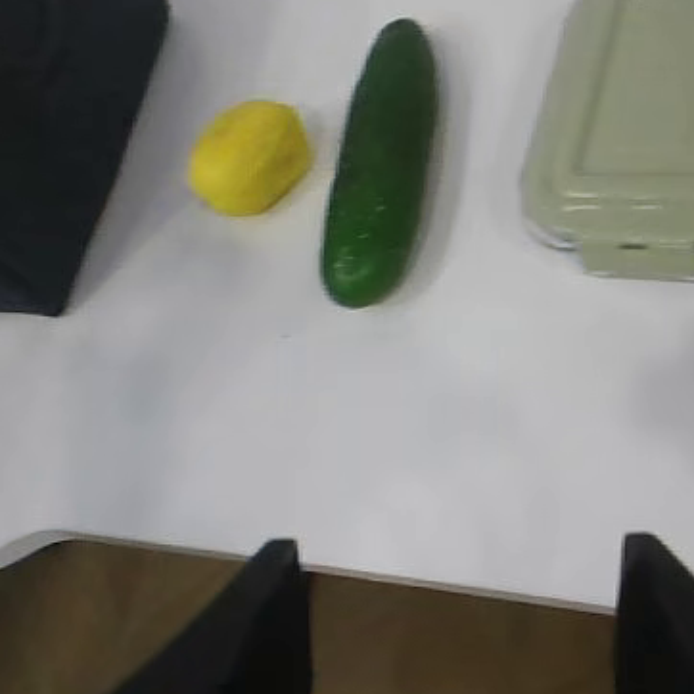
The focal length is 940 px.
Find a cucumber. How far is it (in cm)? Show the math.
Location: (393, 108)
Opposite edges: (339, 156), (428, 172)
Size in the image = √((428 − 339)² + (172 − 156)²) = 90 px
True size ≈ 4.2 cm
Distance from the camera = focal length × true size / size in the image = 940 × 4.2 / 90 = 43.9 cm
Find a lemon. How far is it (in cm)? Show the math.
Location: (254, 152)
Opposite edges: (205, 201), (294, 111)
Size in the image = √((294 − 205)² + (201 − 111)²) = 127 px
True size ≈ 6.5 cm
Distance from the camera = focal length × true size / size in the image = 940 × 6.5 / 127 = 48.1 cm
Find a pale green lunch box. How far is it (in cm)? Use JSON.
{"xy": [666, 150], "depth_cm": 35.7}
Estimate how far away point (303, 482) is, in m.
0.420
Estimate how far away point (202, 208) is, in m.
0.517
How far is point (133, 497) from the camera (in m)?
0.451
